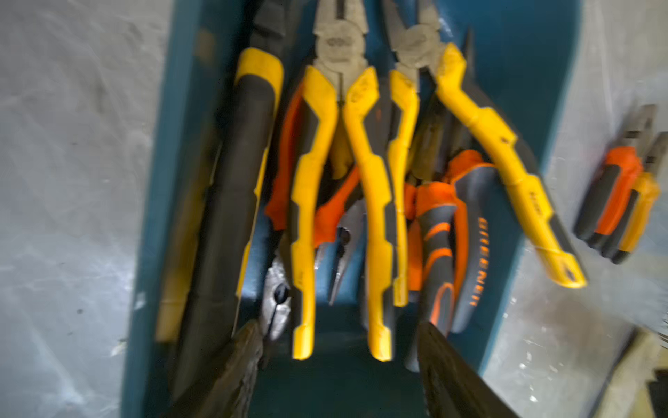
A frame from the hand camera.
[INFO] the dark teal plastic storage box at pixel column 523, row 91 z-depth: 13.0 centimetres.
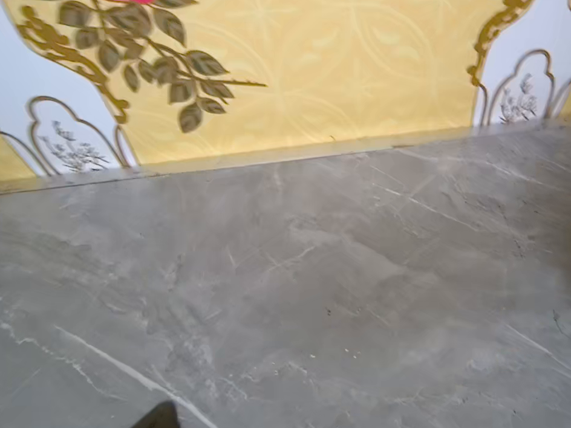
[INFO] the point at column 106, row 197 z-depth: 50.1 centimetres.
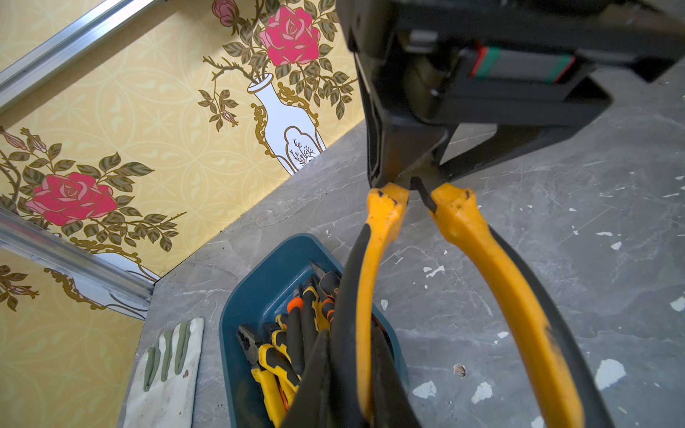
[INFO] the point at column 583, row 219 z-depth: 24.9 centimetres.
